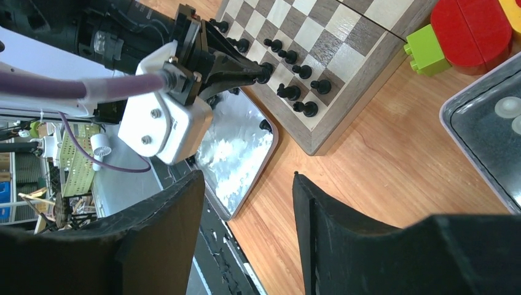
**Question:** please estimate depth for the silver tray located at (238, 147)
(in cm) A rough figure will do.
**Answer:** ~41 cm

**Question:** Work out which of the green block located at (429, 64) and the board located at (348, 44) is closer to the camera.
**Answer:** The green block

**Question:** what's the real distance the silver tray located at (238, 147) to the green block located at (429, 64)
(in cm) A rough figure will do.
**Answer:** ~27 cm

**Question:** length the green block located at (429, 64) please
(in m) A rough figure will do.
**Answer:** ~0.04 m

